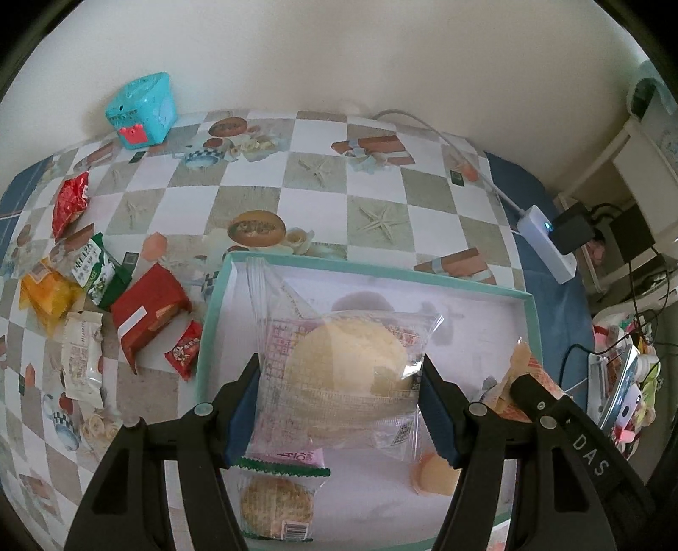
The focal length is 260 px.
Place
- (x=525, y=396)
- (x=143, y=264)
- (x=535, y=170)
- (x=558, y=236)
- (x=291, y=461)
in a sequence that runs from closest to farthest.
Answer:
(x=525, y=396), (x=291, y=461), (x=143, y=264), (x=558, y=236), (x=535, y=170)

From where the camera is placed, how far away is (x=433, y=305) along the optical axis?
0.723ft

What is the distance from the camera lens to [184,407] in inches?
6.27

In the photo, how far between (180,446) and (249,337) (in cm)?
13.5

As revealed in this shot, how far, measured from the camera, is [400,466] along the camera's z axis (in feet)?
0.550

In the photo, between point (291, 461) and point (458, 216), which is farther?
point (458, 216)

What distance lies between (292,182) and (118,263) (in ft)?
0.634

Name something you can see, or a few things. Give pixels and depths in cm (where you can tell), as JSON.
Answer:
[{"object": "teal-rimmed shallow tray", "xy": [373, 274], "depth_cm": 20.3}, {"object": "pink packet", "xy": [297, 457]}, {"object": "clear-wrapped round yellow cake", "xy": [345, 373]}]

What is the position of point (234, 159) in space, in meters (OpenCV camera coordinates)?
(-0.116, -0.148, 0.248)

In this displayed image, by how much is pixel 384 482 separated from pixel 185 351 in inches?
7.07

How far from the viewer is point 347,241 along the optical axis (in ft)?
0.757

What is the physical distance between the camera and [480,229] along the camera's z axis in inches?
10.53

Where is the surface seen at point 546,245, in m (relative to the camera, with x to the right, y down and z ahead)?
(0.279, -0.062, 0.264)

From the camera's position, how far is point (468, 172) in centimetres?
30.3

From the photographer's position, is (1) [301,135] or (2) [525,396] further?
(1) [301,135]

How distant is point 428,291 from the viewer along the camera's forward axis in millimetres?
221

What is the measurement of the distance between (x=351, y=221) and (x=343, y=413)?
186 millimetres

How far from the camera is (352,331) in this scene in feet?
0.336
